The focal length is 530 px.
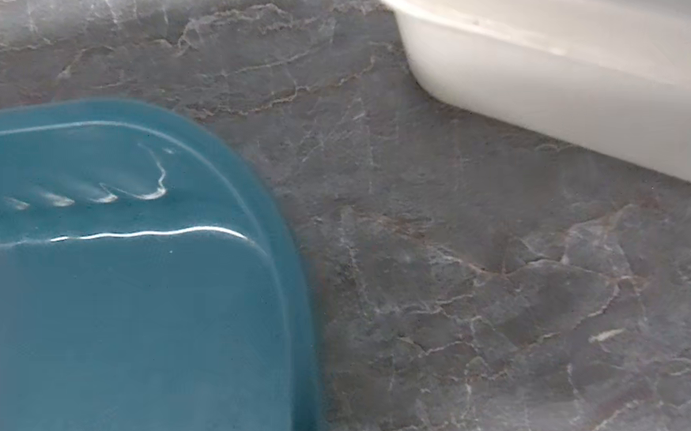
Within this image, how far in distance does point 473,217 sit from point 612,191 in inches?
1.49

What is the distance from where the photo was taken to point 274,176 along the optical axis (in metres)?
0.173

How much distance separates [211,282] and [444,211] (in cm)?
7.5

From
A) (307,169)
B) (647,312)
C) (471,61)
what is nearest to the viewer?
(471,61)

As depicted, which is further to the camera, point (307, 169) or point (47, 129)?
point (307, 169)

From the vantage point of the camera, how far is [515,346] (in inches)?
6.01

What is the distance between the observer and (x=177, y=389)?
0.162m

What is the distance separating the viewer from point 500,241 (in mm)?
157

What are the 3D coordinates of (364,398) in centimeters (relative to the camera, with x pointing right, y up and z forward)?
(0.5, -5.1, 15.6)

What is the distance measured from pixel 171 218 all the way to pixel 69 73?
0.074 metres

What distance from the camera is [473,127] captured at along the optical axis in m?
0.163

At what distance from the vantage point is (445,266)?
159 millimetres

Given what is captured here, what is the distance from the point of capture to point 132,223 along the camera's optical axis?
0.552 feet

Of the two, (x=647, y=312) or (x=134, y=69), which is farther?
(x=134, y=69)

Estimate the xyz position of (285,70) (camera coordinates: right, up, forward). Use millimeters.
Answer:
(-20, 44, 178)

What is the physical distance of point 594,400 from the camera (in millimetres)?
148

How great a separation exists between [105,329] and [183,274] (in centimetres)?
3.2

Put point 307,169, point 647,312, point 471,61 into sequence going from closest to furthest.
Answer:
point 471,61, point 647,312, point 307,169

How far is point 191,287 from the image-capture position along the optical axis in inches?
6.50

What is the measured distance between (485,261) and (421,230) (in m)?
0.020

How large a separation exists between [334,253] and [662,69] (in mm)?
98

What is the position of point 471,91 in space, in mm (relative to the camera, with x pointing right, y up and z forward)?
(31, 29, 138)

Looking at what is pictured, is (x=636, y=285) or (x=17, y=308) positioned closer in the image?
(x=636, y=285)
